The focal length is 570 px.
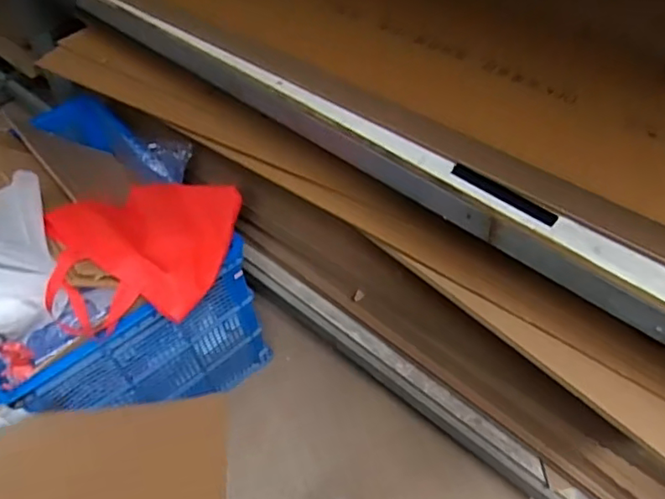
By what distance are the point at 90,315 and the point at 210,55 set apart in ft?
1.841

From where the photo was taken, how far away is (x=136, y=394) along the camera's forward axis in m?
1.306

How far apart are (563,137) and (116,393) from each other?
1057mm

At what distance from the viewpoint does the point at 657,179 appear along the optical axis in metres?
0.885

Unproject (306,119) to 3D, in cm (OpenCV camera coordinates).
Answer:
(-4.5, -23.0, 102.1)

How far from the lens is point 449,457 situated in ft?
4.463

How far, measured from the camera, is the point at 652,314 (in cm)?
72.4

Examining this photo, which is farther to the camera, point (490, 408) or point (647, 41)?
point (490, 408)

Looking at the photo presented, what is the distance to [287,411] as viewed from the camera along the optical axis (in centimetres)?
160.9

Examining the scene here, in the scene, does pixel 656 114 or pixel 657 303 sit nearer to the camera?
pixel 657 303

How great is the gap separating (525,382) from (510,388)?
45 millimetres

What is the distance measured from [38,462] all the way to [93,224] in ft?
2.057

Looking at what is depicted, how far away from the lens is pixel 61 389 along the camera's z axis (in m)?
1.167

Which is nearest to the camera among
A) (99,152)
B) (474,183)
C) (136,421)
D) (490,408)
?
(136,421)

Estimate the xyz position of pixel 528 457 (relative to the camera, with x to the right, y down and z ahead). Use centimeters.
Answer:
(44.2, 46.9, 123.6)

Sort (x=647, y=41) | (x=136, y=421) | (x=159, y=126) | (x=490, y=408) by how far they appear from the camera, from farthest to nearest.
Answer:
1. (x=159, y=126)
2. (x=490, y=408)
3. (x=647, y=41)
4. (x=136, y=421)

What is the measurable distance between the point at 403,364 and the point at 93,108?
1153 mm

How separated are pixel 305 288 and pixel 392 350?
0.315 m

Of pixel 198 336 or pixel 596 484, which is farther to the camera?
pixel 198 336

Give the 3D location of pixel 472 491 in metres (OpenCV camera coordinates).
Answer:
(0.335, 0.577, 1.316)

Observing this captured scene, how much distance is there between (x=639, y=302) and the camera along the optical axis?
2.387 ft

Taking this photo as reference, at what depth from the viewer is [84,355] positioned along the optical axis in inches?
44.96

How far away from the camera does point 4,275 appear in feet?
3.618
